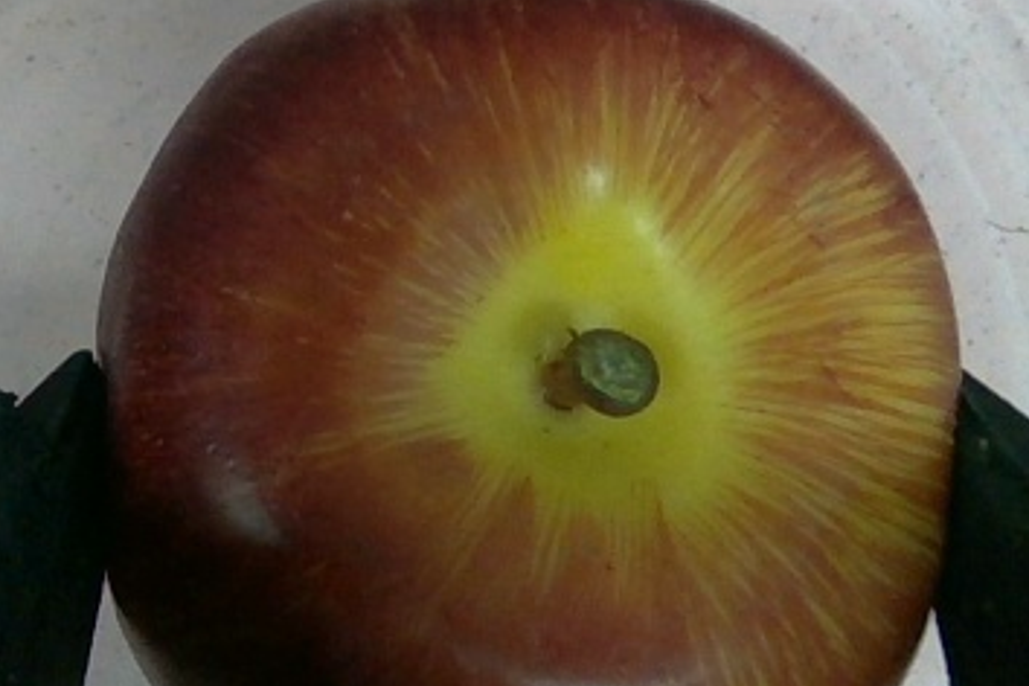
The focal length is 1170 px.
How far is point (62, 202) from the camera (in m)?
0.14
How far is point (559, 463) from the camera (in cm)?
8.2
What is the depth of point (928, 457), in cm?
8.8
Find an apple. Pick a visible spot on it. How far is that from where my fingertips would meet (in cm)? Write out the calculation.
Where the fingertips would meet: pixel (511, 402), depth ≈ 10.2 cm
Apple: pixel (527, 321), depth ≈ 8.4 cm
Ahead = object depth - fingertip depth = 8.4 - 10.2 = -1.8 cm
Right of the fingertips ≈ -0.1 cm
Down from the fingertips ≈ -0.9 cm
Distance = √(ahead² + right² + down²) = √((-1.8)² + (-0.1)² + (-0.9)²) = 2.0 cm
